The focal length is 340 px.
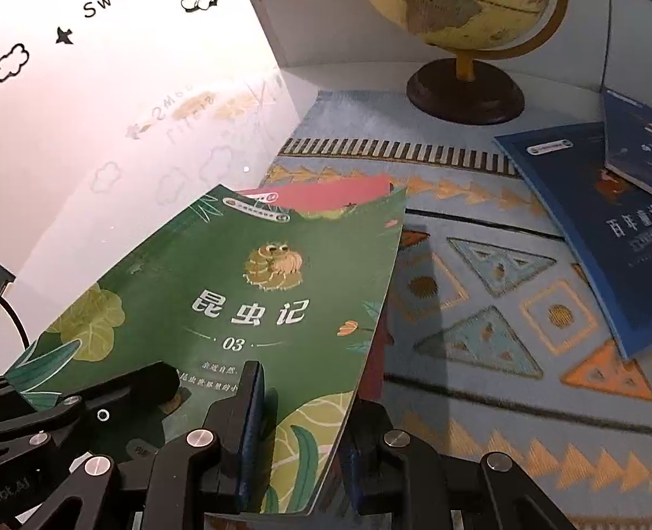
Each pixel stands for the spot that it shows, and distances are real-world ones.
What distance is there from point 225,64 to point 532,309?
7.010ft

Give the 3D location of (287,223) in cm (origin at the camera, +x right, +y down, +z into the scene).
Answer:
(-2.6, -2.9, 23.1)

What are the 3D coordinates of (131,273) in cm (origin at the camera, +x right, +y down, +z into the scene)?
(-10.7, 0.3, 16.6)

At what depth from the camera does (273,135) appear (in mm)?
362

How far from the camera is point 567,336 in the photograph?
0.565 feet

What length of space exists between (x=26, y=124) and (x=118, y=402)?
1396 mm

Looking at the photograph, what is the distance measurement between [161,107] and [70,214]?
10.76 inches

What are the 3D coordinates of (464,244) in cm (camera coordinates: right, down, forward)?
(9.8, -1.5, 22.7)

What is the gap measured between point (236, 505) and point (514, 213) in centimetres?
25.5

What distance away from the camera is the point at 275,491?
0.080 metres

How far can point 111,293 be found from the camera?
5.98 inches

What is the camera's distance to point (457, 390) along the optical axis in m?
0.175

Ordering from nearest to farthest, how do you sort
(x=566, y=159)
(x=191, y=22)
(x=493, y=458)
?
(x=493, y=458) → (x=566, y=159) → (x=191, y=22)

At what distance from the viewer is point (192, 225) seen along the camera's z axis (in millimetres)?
214

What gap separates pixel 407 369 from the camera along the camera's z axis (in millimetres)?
190

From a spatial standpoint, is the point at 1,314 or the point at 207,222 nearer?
the point at 207,222

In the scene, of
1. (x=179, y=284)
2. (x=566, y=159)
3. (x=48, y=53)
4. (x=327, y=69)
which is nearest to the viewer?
(x=179, y=284)

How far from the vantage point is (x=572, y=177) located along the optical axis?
8.96 inches

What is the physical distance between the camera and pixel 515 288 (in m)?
0.200

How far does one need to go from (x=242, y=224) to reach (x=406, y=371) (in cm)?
14.4

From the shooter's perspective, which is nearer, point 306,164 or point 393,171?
point 393,171

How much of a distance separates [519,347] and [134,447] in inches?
8.21

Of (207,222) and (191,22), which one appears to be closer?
(207,222)
